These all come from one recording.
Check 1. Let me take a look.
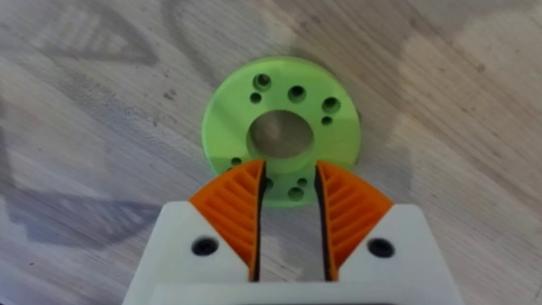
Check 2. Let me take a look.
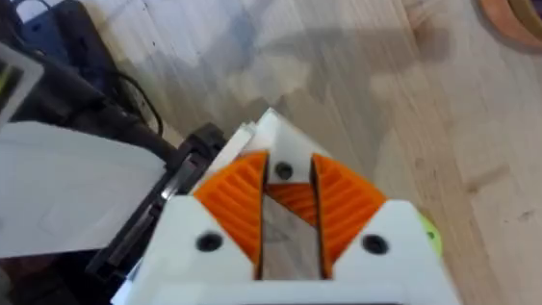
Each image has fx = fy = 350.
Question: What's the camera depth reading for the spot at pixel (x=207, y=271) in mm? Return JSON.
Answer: {"value_mm": 124}

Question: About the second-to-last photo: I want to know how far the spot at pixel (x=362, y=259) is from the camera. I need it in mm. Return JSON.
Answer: {"value_mm": 134}

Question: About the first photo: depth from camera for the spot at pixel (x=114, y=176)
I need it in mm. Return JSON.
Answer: {"value_mm": 239}

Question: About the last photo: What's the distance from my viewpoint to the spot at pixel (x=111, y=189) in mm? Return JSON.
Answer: {"value_mm": 170}

